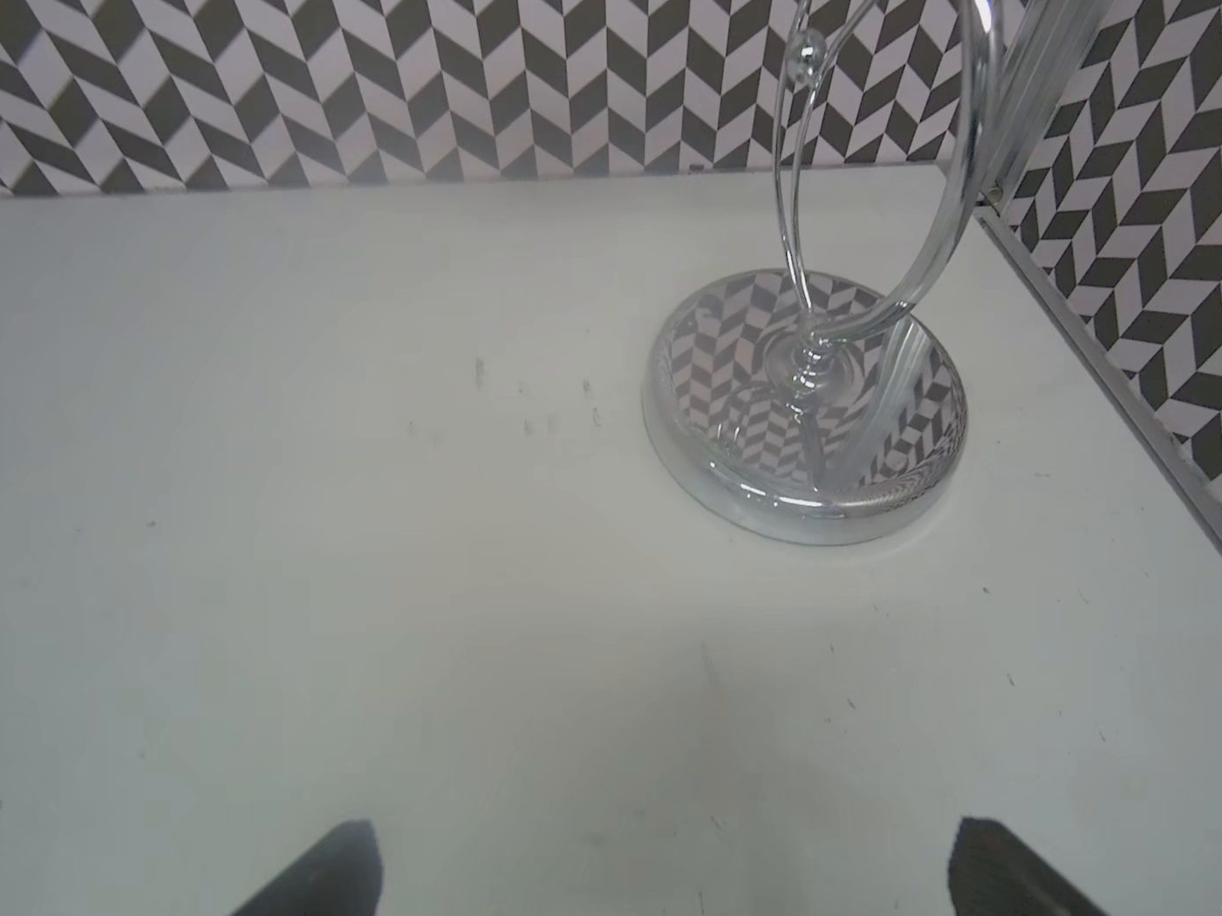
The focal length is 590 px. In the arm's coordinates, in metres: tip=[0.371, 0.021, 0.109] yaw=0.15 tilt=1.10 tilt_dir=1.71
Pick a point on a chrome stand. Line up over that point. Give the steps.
Chrome stand: at (802, 390)
Spot straight below the gripper: (610, 891)
Offset right in the picture ≈ 0.091 m
Offset up in the picture ≈ 0.188 m
Picture right, in the arm's axes = (cos(yaw), sin(yaw)) = (cos(0.15), sin(0.15)) = (0.989, 0.149)
Picture up, in the arm's axes = (-sin(yaw), cos(yaw)) = (-0.149, 0.989)
Move = offset right × picture right + offset up × picture up = 0.091 × (0.989, 0.149) + 0.188 × (-0.149, 0.989) = (0.062, 0.199) m
Target = tip + move = (0.371, 0.021) + (0.062, 0.199) = (0.433, 0.220) m
Length of the move = √(0.062² + 0.199²) = 0.208 m
Lined up before moving (within 0.02 m)? 0.208 ≥ 0.02, so no
